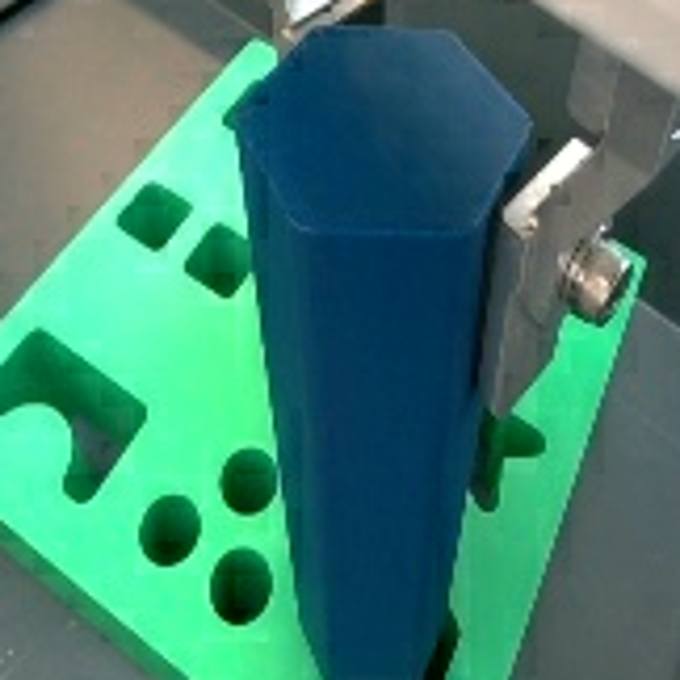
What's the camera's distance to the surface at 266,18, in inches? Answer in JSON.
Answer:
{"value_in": 18.0}
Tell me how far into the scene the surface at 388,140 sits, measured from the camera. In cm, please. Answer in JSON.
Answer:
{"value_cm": 11.3}
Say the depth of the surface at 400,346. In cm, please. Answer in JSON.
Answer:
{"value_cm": 11.4}
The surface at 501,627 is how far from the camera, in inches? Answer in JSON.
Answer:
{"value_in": 8.8}
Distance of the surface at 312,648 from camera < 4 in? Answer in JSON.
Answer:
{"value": false}
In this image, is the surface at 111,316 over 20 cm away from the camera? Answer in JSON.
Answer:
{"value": true}
